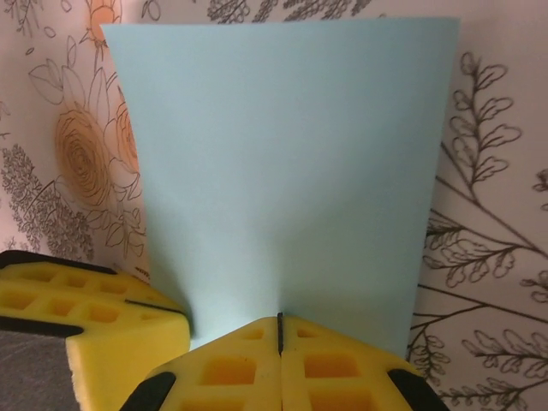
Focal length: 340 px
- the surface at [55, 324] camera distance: 9 centimetres
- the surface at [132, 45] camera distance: 10 centimetres
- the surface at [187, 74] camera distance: 9 centimetres
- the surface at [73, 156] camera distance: 14 centimetres
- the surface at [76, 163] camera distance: 14 centimetres
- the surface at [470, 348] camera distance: 7 centimetres
